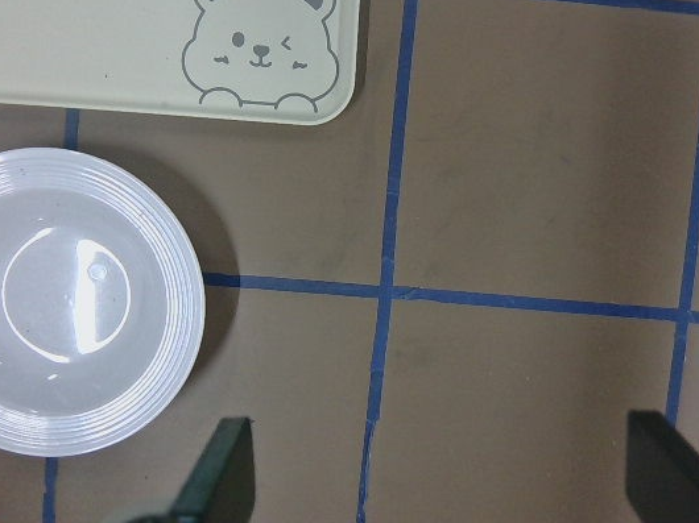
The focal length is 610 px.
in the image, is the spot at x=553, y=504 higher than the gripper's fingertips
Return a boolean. False
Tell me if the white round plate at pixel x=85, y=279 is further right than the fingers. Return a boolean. False
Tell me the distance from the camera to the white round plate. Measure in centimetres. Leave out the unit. 46.1
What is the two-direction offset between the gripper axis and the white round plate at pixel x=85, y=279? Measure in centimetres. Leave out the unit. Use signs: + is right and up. -24.3, -3.1
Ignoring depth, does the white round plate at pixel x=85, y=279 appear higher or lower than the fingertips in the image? Higher
